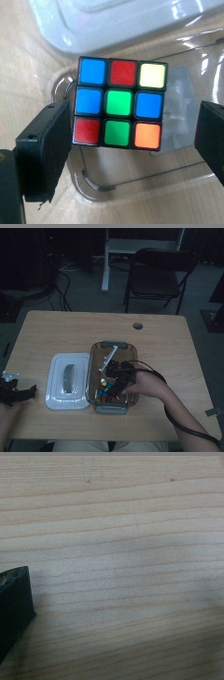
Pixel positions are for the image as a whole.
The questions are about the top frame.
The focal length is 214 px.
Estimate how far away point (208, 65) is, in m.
0.19
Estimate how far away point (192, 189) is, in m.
0.19
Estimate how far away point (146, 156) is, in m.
0.19
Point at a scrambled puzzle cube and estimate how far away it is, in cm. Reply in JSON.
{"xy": [119, 103], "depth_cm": 13.3}
